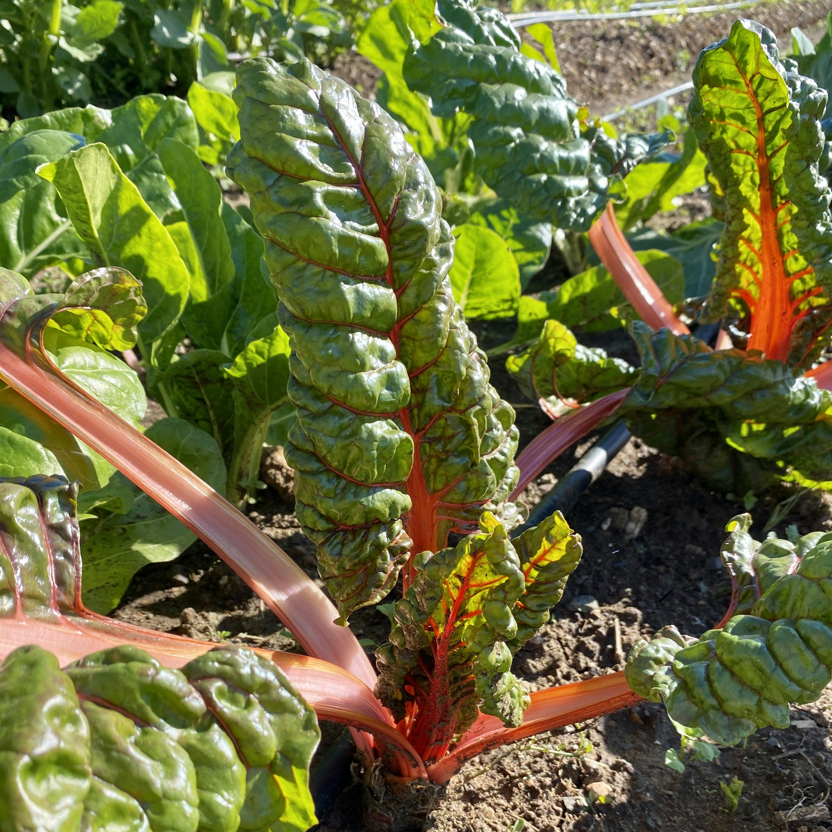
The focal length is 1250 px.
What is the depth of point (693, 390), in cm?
84.2
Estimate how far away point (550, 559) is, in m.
0.647
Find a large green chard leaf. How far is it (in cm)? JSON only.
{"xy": [366, 328], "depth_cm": 62.2}
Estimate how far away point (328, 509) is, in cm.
64.0
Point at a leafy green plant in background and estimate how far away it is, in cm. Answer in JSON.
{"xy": [175, 270], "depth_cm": 79.1}
